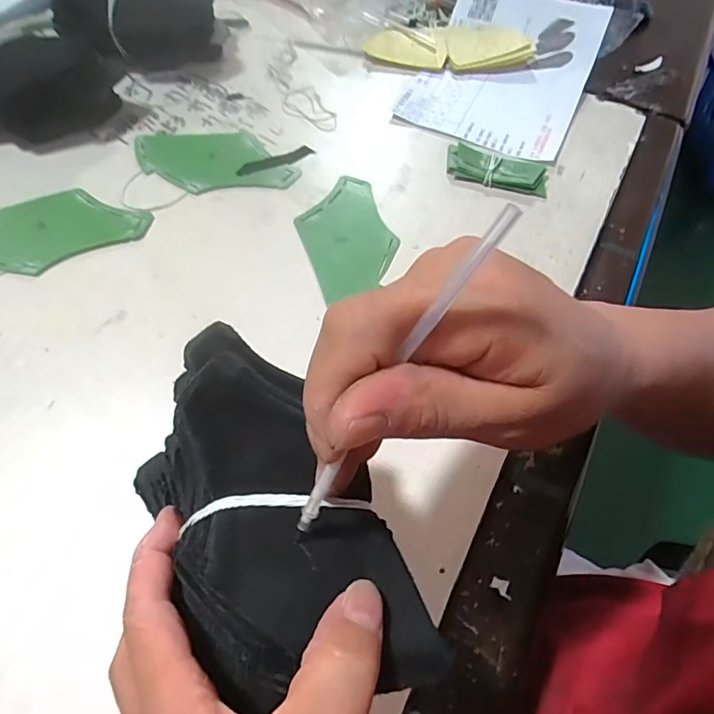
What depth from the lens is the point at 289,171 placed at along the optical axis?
0.417 m

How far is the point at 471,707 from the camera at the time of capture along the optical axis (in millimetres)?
242

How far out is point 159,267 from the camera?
1.184 ft

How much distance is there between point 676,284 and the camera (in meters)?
1.516

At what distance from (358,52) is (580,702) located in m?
0.539

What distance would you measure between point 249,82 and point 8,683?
1.536ft

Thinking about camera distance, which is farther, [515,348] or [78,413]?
[78,413]

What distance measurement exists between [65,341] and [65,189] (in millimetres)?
142

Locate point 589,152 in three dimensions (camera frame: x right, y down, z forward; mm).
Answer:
(196, -172, 440)

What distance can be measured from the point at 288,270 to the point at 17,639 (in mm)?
255

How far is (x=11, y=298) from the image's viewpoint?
0.344 meters

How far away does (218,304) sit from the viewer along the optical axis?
349 millimetres

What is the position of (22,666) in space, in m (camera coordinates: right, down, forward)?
(-0.154, 0.143, 0.240)

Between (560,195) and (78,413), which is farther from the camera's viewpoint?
(560,195)

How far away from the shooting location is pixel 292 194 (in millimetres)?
406

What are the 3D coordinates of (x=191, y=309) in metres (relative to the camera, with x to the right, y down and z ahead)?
(-0.110, -0.032, 0.348)

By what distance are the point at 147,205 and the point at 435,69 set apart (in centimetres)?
29.7

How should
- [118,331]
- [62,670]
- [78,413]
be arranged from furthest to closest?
[118,331], [78,413], [62,670]

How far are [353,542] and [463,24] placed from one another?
1.730ft

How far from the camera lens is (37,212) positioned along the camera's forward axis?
384 mm

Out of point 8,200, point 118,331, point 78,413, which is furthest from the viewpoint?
point 8,200

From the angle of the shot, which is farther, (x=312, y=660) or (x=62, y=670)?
(x=62, y=670)

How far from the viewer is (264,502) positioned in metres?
0.186
